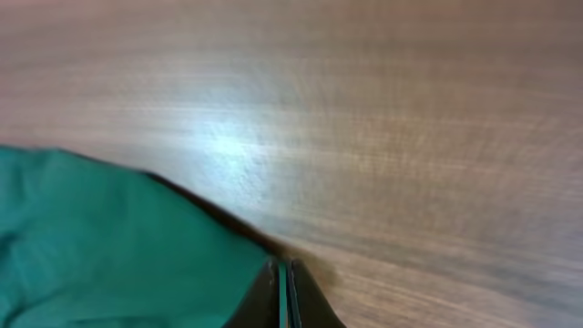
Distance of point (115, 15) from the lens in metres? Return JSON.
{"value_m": 0.298}
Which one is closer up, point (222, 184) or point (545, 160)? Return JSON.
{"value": "point (545, 160)"}
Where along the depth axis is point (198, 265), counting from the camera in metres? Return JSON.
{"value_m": 0.234}
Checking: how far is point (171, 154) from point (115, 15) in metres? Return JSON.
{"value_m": 0.164}
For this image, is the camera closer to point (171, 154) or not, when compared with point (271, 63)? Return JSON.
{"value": false}
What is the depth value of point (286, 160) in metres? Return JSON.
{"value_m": 0.215}
